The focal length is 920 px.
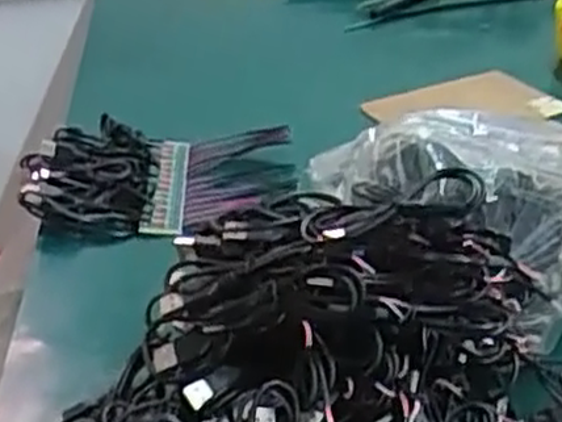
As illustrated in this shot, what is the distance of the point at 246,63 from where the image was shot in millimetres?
1353

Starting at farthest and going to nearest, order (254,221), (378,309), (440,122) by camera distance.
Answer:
(440,122) → (254,221) → (378,309)

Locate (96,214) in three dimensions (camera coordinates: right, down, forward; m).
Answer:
(-0.142, 0.003, 0.723)

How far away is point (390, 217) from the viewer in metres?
0.429

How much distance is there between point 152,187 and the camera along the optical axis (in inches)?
29.62

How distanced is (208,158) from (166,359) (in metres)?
0.384

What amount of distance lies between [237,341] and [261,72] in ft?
3.068

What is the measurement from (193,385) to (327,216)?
0.102 metres

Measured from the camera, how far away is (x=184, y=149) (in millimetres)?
819

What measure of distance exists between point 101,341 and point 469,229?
92.5cm

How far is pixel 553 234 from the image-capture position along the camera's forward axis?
20.25 inches

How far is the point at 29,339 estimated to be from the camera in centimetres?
133.4

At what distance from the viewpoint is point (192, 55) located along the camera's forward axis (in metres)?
1.384

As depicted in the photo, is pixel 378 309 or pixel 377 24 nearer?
pixel 378 309

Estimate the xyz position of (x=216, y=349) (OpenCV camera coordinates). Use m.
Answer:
(-0.031, 0.066, 0.439)

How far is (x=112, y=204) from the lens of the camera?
0.730 m

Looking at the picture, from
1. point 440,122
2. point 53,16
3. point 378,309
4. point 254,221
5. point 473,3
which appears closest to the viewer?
point 378,309

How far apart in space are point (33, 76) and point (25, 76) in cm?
1.1

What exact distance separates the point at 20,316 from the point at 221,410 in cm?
96.7

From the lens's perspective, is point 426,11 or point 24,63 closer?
point 426,11

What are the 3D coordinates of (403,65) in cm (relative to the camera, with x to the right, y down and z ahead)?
(16.2, -19.2, 119.9)

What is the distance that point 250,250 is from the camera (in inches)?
17.87

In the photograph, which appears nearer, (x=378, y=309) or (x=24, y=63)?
(x=378, y=309)
